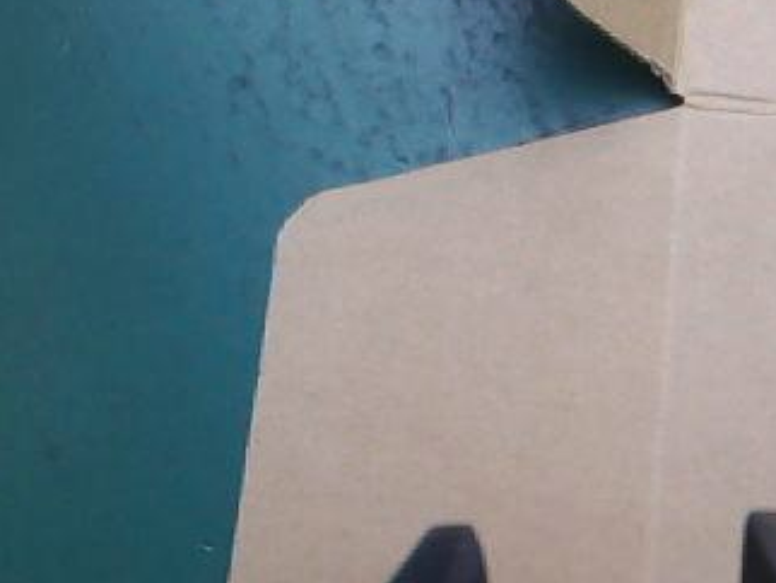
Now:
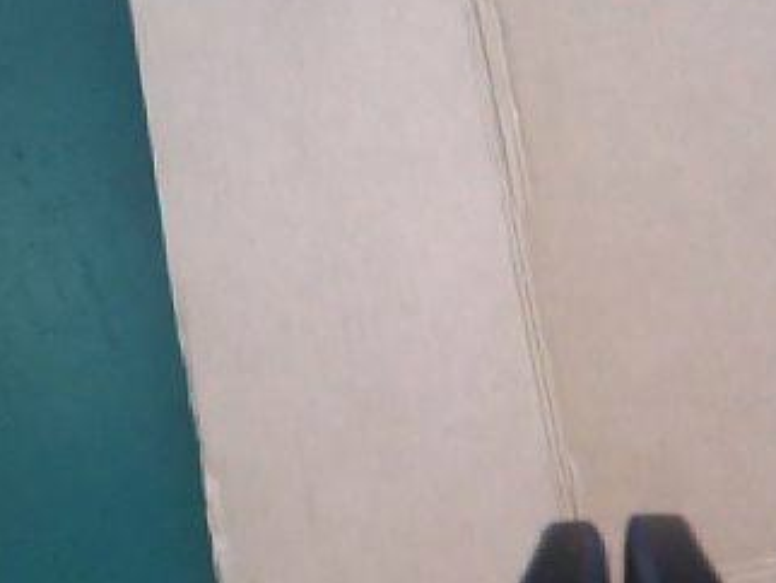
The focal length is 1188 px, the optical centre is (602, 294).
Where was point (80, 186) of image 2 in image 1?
out of view
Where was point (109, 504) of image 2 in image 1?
out of view
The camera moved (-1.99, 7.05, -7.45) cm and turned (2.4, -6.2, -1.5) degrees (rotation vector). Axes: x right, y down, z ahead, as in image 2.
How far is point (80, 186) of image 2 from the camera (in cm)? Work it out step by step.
Same point in image 1: out of view, so can't triangulate
Estimated depth ~ 38.6 cm
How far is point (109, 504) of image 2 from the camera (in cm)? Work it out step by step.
Same point in image 1: out of view, so can't triangulate
Estimated depth ~ 36.2 cm
